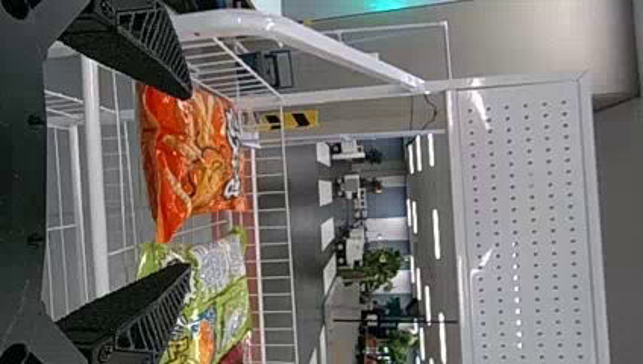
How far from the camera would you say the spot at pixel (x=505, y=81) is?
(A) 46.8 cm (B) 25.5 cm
A

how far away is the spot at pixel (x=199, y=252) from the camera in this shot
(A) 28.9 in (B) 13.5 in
B

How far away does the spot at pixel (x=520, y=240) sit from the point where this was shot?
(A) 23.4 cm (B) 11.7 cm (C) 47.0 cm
C

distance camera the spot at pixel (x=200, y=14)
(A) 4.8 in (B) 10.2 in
B

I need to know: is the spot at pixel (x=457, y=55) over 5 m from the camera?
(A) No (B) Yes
A

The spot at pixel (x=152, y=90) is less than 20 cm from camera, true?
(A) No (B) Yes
A

